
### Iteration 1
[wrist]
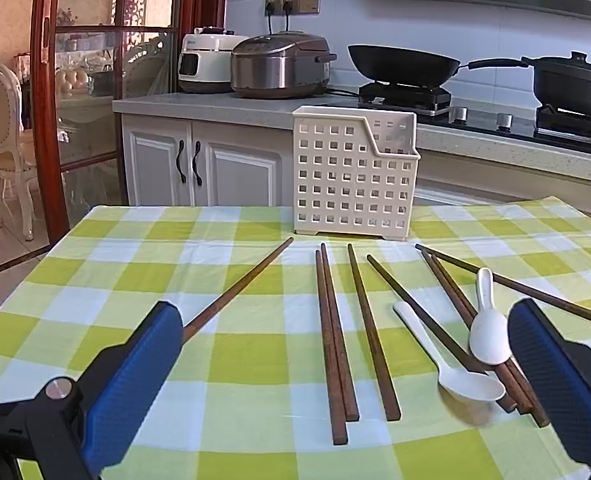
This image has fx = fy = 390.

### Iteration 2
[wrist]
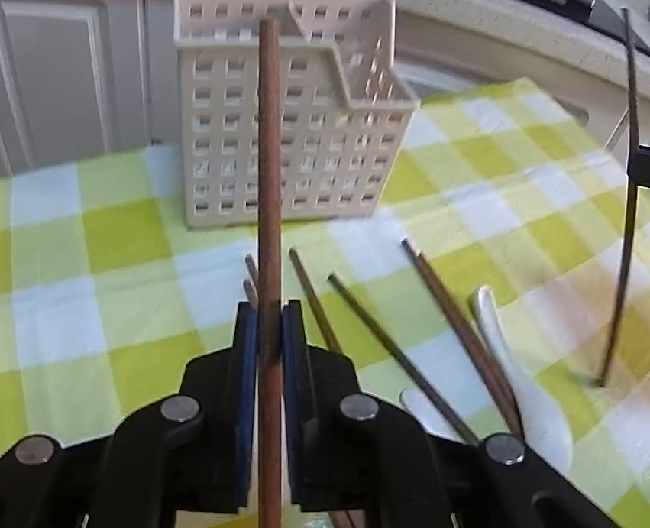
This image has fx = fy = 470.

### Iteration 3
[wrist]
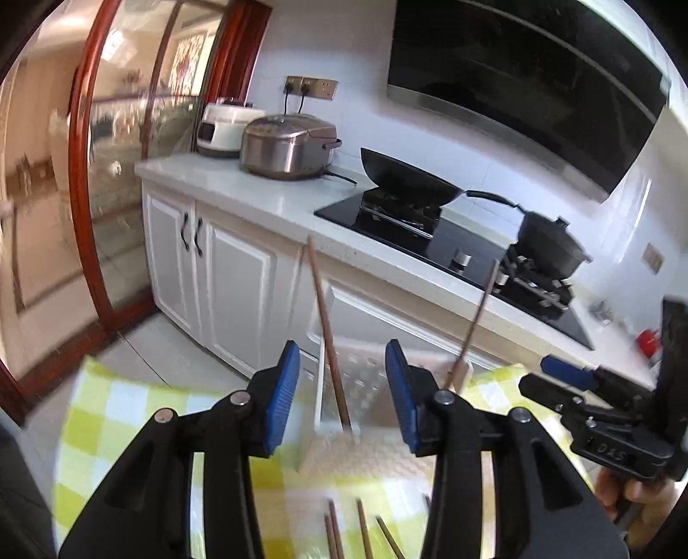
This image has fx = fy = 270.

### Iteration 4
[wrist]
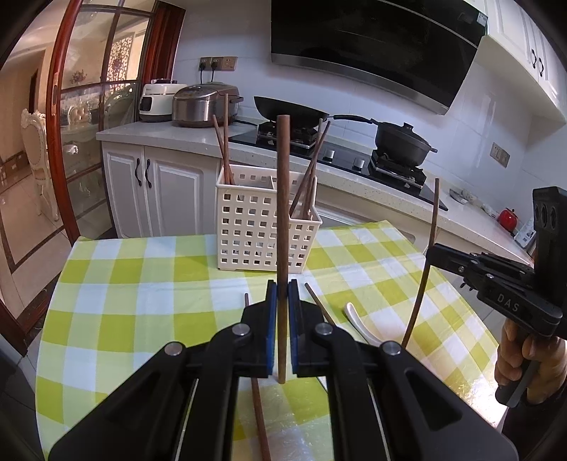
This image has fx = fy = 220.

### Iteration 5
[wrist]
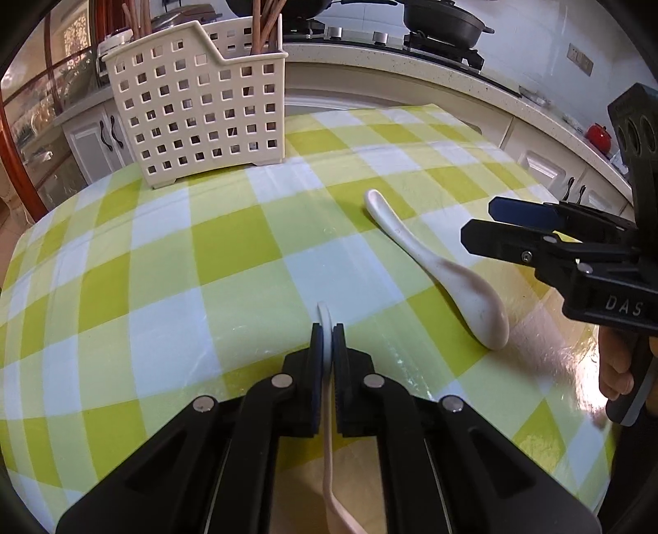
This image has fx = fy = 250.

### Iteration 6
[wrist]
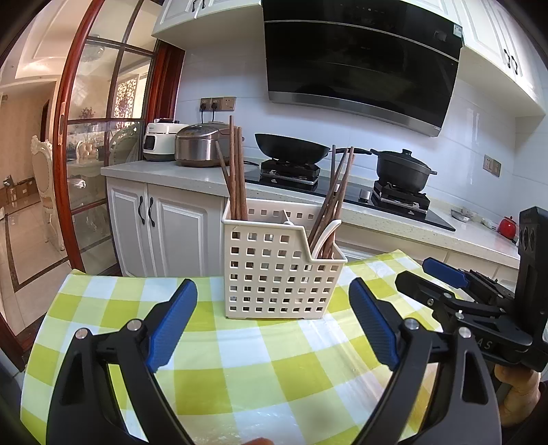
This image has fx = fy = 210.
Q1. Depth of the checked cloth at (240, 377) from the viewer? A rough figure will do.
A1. Approx. 18 centimeters

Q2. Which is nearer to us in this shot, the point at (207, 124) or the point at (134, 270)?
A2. The point at (207, 124)

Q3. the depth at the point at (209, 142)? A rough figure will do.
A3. Approx. 85 centimeters

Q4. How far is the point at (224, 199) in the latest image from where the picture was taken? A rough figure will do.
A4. Approx. 65 centimeters

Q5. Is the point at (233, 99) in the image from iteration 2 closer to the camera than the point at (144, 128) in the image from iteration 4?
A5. Yep

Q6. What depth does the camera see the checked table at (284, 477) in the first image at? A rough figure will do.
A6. Approx. 19 centimeters

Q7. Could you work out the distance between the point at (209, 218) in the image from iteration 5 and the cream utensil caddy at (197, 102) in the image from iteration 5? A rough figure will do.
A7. Approx. 10 centimeters

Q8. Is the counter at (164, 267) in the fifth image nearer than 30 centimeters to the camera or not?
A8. Yep

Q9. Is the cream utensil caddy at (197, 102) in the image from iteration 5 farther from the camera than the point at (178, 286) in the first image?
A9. Nope

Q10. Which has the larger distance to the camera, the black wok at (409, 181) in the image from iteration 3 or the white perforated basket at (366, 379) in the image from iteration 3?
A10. The black wok

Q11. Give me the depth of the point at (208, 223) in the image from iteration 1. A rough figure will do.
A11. Approx. 51 centimeters

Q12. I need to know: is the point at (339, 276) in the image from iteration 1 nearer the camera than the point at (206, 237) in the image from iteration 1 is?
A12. Yep

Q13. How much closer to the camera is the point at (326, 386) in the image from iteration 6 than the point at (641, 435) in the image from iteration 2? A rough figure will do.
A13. 10 centimeters

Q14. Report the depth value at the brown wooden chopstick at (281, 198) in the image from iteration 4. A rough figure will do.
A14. Approx. 10 centimeters

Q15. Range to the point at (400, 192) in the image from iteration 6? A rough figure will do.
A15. Approx. 67 centimeters

